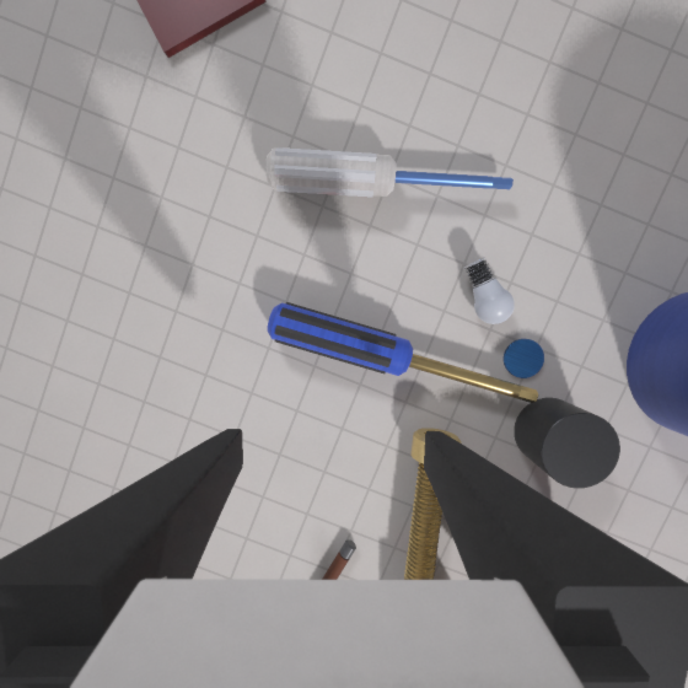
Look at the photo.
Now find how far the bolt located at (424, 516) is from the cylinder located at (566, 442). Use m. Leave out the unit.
0.079
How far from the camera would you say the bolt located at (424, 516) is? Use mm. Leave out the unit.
199
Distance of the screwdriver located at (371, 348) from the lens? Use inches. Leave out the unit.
7.4
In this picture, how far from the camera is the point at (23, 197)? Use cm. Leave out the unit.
20.4
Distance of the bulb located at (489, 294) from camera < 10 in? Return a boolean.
True
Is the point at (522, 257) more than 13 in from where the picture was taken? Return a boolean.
False
